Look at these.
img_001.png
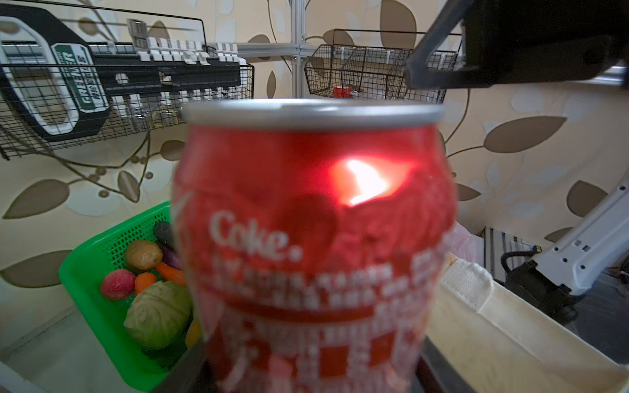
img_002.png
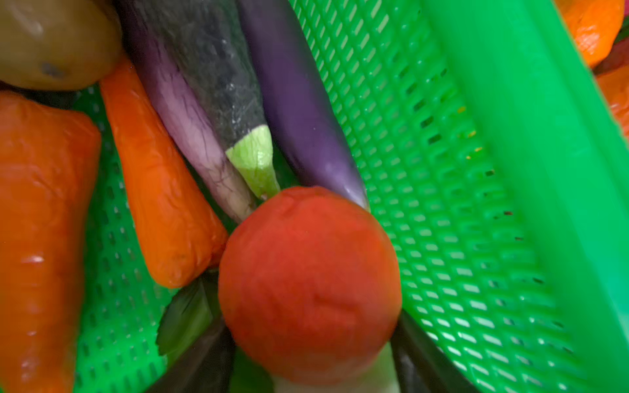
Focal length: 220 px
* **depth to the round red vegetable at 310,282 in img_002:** 6.4 centimetres
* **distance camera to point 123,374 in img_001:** 28.5 centimetres
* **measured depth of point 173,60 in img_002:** 9.3 centimetres
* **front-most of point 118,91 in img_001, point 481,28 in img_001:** point 481,28 in img_001
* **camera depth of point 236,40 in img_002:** 9.2 centimetres
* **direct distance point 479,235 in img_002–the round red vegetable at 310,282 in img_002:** 6.3 centimetres
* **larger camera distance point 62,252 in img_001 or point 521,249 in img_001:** point 521,249 in img_001
